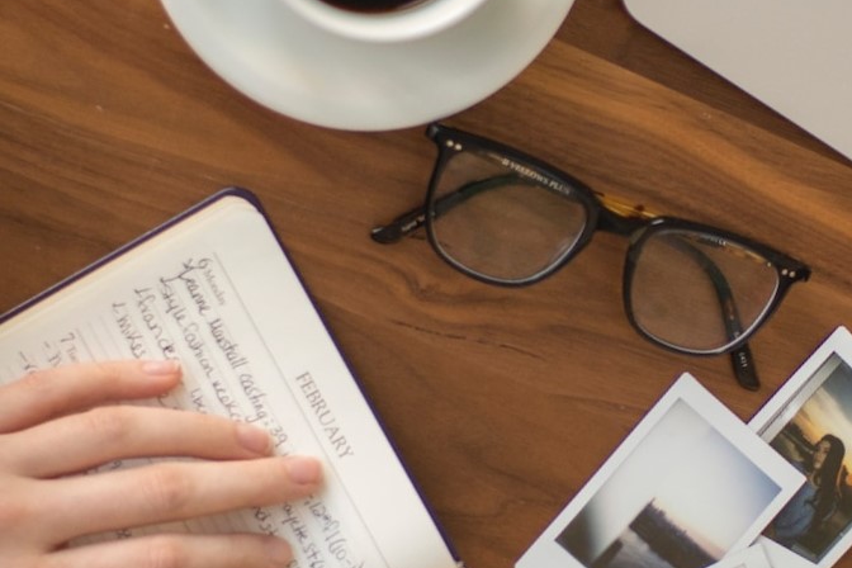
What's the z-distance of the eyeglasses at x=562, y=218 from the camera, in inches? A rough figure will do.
~21 inches

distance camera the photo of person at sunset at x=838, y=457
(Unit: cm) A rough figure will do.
~56 centimetres

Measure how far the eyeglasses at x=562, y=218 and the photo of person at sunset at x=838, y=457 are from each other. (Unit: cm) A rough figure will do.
~13 centimetres

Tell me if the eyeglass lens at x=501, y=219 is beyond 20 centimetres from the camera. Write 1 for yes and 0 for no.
1

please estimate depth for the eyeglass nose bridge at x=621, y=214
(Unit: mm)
~531 millimetres

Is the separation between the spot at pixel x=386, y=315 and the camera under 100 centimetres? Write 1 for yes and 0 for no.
1

